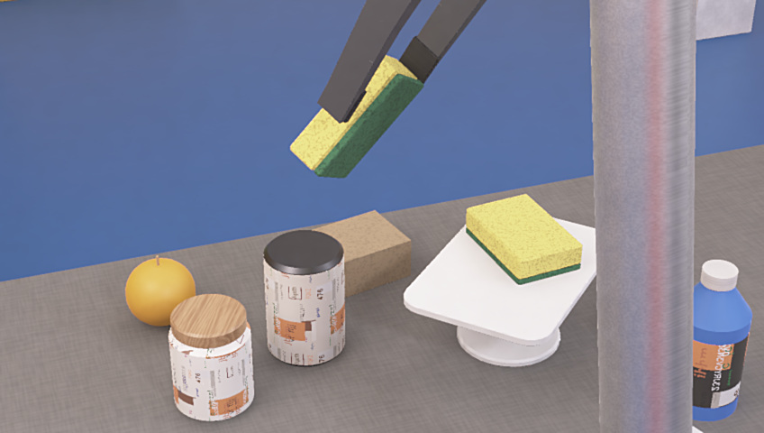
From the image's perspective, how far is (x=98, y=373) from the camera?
126.0cm

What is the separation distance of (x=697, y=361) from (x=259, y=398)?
0.391 metres

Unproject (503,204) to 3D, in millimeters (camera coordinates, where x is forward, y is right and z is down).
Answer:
(1312, 118, -12)

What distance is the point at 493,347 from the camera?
4.206ft

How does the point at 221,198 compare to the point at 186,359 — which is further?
the point at 221,198

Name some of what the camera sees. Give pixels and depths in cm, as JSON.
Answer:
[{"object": "jar", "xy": [211, 357], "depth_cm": 115.6}, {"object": "bottle", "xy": [718, 341], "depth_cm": 115.7}]

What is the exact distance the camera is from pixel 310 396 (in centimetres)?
123.1

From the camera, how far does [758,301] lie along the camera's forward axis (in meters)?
1.364

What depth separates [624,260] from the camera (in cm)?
78.3

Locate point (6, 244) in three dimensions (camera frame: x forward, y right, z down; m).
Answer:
(2.637, -0.731, 0.055)

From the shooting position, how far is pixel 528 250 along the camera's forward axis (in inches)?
48.85

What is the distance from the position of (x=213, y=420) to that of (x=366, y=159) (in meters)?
1.780

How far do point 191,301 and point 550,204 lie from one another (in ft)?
1.640

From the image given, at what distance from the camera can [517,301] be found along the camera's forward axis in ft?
3.997

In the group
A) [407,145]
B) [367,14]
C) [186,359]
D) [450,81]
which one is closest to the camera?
[367,14]

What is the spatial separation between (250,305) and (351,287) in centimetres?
10.4

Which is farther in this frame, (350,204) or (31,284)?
(350,204)

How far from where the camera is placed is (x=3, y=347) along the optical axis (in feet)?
4.242
